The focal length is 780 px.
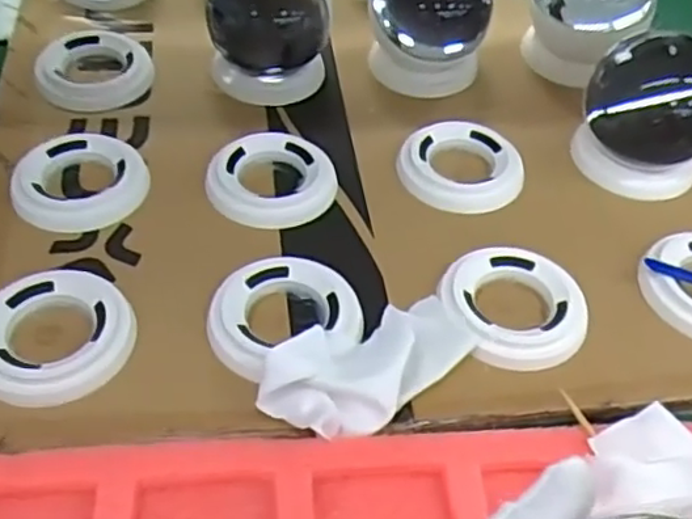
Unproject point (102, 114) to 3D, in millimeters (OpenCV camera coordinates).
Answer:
(-150, -90, 477)

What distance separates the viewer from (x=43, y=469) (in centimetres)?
30.6

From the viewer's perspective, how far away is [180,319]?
37.0 centimetres

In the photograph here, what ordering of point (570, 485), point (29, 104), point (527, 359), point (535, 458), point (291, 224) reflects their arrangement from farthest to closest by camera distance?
1. point (29, 104)
2. point (291, 224)
3. point (527, 359)
4. point (535, 458)
5. point (570, 485)

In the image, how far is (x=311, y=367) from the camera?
33.3 centimetres

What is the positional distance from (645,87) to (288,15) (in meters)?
0.21

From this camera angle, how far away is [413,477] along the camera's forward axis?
0.32m

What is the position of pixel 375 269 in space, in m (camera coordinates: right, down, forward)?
(0.015, 0.005, 0.403)

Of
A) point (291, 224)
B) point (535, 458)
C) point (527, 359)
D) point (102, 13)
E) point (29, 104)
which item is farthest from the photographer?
point (102, 13)

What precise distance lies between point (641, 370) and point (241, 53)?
0.29 m

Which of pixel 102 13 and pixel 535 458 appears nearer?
pixel 535 458

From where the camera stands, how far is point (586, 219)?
0.46m

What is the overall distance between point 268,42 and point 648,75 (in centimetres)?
21.7

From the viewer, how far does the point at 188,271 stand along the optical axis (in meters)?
0.39

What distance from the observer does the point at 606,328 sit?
1.361 ft

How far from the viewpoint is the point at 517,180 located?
1.479ft

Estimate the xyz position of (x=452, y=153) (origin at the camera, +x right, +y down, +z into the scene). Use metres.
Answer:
(0.063, -0.062, 0.456)

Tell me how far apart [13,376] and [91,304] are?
0.05 m

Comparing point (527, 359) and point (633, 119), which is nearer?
point (527, 359)

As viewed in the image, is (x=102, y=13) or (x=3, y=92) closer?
(x=3, y=92)

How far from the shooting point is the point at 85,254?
0.40 meters

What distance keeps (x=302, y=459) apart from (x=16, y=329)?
0.15 metres

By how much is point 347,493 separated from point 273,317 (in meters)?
0.10
